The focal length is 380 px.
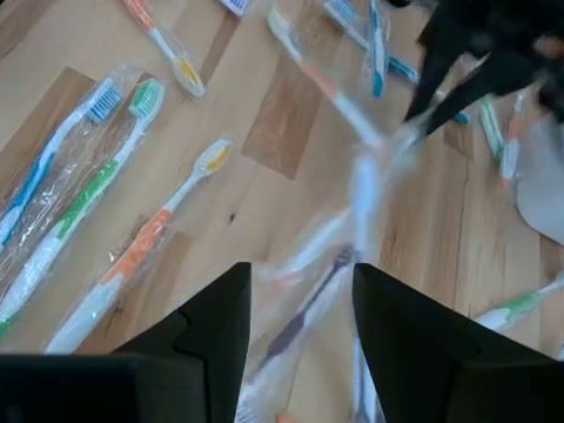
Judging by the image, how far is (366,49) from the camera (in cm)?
37.3

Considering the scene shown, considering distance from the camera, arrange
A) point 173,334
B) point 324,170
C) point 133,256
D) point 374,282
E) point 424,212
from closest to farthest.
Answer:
1. point 173,334
2. point 374,282
3. point 133,256
4. point 324,170
5. point 424,212

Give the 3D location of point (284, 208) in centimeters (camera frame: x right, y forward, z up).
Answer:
(0.2, 28.0, 0.2)

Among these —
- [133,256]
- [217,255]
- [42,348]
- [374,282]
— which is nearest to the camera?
[374,282]

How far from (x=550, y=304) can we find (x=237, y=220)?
30.9 centimetres

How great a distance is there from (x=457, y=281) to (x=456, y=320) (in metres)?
0.282

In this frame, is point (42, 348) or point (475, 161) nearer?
point (42, 348)

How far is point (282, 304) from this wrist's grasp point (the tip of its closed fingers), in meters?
0.153

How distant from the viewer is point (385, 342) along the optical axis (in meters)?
0.083

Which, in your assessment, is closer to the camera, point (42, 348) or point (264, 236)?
point (42, 348)

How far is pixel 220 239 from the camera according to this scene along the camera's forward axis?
0.253 metres

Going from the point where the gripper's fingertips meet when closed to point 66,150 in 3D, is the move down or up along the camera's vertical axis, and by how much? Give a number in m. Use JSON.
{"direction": "up", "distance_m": 0.056}

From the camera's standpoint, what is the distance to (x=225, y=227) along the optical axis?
257mm

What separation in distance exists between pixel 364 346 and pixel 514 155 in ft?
1.219

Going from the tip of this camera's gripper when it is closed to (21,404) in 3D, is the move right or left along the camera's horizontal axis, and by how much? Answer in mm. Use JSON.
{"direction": "left", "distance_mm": 31}

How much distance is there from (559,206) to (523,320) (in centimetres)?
10.8

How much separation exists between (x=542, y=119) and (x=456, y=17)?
23.1 cm

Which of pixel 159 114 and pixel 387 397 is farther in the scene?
pixel 159 114

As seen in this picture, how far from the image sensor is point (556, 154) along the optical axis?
1.196ft

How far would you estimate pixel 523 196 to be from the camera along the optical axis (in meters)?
0.383

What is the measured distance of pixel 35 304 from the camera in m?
0.197

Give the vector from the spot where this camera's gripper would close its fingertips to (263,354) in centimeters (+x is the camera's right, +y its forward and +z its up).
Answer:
(-1.8, 13.1, -7.1)

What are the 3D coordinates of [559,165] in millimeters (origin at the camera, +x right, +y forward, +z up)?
(254, 357, 42)

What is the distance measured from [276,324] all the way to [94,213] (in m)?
0.134

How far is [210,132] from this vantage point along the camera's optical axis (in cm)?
27.7

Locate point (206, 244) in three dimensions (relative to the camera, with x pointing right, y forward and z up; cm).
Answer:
(-5.0, 24.8, -2.2)

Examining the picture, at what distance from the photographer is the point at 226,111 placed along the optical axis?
0.942 feet
